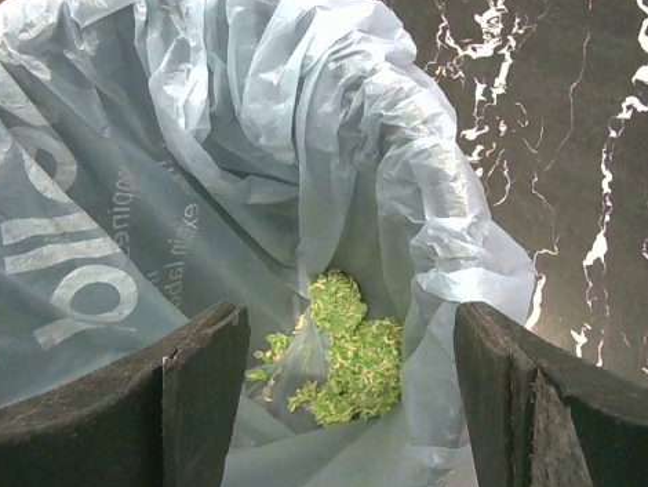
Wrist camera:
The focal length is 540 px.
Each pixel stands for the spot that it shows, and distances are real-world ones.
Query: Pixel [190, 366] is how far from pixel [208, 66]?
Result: 0.13 m
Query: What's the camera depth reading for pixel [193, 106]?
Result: 0.22 m
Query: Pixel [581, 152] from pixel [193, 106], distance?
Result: 0.34 m
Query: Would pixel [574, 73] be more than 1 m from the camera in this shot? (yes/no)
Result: No
